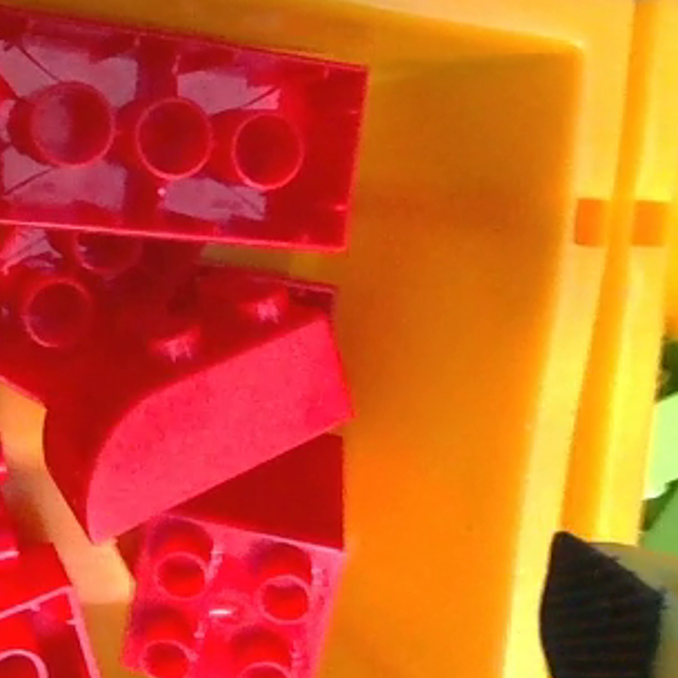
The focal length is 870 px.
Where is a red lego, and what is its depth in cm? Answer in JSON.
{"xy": [107, 127], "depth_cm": 13.0}
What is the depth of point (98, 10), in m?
0.127
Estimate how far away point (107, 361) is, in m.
0.146
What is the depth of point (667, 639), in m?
0.069
